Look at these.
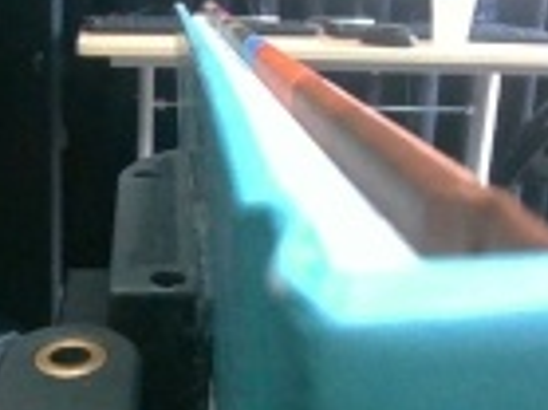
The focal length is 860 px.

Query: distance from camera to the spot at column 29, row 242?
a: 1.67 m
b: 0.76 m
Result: a
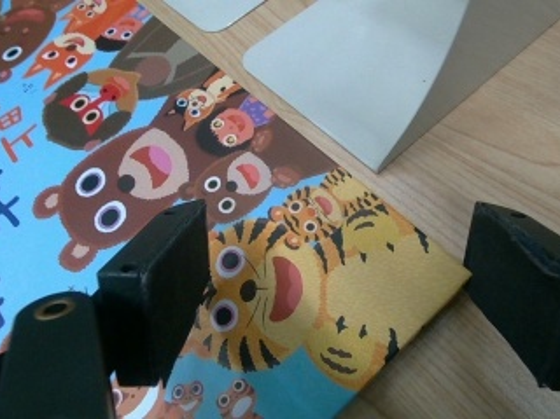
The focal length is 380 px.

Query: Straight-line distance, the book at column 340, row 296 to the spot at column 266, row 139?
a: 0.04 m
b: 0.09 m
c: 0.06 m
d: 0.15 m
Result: c
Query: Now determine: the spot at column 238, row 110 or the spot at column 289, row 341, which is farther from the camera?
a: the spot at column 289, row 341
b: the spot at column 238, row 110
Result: b
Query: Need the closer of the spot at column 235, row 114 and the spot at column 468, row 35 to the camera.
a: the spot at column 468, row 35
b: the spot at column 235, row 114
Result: a
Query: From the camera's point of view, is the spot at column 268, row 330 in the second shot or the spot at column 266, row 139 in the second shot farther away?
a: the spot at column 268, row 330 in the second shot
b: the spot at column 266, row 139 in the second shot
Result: b
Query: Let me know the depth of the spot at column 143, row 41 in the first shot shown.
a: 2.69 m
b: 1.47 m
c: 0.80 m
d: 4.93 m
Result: b
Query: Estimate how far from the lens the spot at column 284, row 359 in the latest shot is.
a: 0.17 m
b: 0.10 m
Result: b
